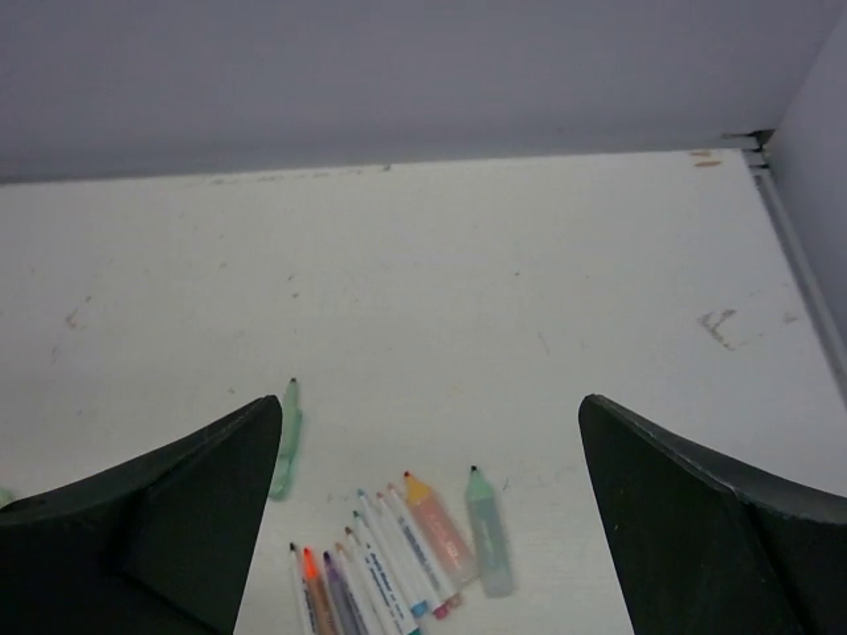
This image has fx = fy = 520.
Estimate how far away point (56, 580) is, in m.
0.06
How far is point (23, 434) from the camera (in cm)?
52.5
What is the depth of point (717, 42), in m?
0.57
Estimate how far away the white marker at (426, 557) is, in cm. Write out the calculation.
Physical size ~ 10.6 cm
Opposite edges: (387, 492), (455, 605)
Size in the image = sqrt((455 - 387)**2 + (605 - 492)**2) = 132 px
Distance = focal length * physical size / size in the image = 520 * 10.6 / 132 = 41.8 cm
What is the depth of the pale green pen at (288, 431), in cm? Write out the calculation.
Physical size ~ 11.5 cm
Opposite edges: (279, 498), (296, 381)
Size in the image = sqrt((296 - 279)**2 + (498 - 381)**2) = 118 px
Distance = focal length * physical size / size in the image = 520 * 11.5 / 118 = 50.7 cm
